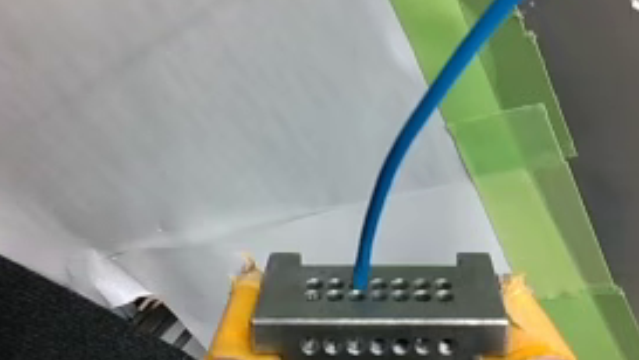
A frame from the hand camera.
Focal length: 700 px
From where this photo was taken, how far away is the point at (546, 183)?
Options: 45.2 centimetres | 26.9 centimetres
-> 26.9 centimetres
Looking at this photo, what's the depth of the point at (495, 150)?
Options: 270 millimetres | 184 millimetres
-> 270 millimetres
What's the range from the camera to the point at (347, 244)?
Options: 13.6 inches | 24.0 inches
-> 13.6 inches
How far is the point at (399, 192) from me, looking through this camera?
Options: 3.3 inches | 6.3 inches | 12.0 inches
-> 12.0 inches
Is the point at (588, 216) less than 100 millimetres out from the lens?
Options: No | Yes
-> No
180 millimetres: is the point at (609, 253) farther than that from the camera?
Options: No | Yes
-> Yes
